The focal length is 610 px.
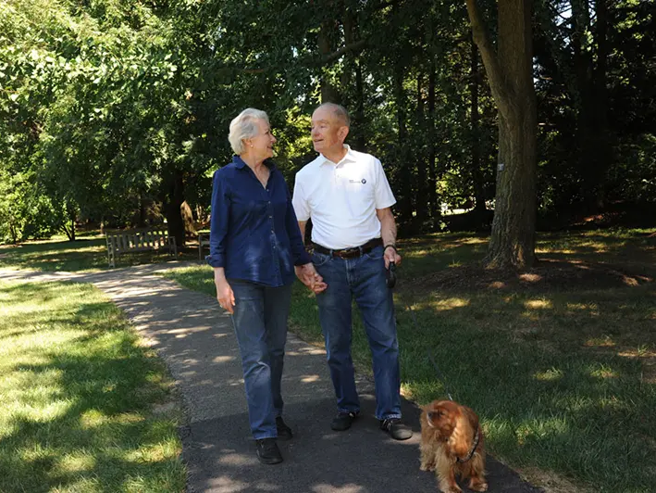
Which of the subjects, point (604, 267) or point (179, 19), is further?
point (179, 19)

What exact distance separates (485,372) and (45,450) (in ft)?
10.6

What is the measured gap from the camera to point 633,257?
1146 cm

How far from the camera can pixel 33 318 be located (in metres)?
8.90

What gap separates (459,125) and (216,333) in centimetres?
1055

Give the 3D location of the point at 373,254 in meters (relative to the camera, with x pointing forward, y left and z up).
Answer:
(3.84, -0.28, -0.05)

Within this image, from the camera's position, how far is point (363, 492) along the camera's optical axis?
3.17 meters

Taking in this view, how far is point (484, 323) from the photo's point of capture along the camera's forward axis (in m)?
6.68

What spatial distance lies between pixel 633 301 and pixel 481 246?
785 cm

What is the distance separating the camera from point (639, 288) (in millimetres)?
8006

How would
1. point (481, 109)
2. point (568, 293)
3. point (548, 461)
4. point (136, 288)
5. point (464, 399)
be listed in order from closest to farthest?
point (548, 461) → point (464, 399) → point (568, 293) → point (136, 288) → point (481, 109)

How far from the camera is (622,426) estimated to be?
3.70m

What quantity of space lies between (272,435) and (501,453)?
1332 mm

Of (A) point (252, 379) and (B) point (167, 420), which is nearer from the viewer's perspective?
(A) point (252, 379)

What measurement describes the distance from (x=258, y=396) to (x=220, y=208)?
1123 mm

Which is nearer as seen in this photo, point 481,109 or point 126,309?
point 126,309

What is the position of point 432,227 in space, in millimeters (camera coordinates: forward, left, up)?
(20493, -3514, 638)

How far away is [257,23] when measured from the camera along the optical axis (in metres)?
9.97

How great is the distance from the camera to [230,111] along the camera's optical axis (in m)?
13.8

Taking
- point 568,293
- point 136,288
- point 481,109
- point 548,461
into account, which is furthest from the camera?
point 481,109

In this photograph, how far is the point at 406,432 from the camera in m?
3.79

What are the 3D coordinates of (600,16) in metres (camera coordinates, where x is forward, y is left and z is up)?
(17.73, -7.97, 6.72)

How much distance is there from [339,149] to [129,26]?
14370 millimetres
